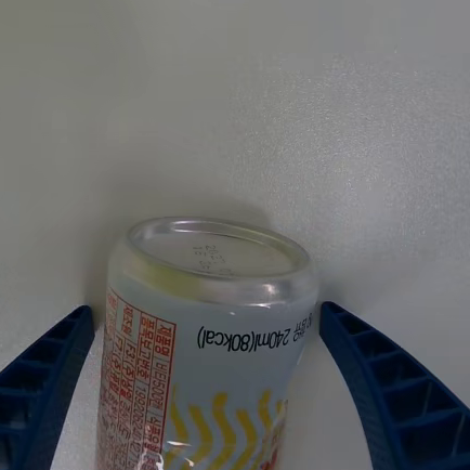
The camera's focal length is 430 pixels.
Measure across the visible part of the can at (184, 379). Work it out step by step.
Physical span ≈ 4.5 cm
Opposite edges: (100, 374), (289, 387)
Span in pixels = √((289 − 100)² + (387 − 374)²) = 189 px
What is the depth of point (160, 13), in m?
0.122
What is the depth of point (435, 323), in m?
0.134
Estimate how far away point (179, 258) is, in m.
0.100
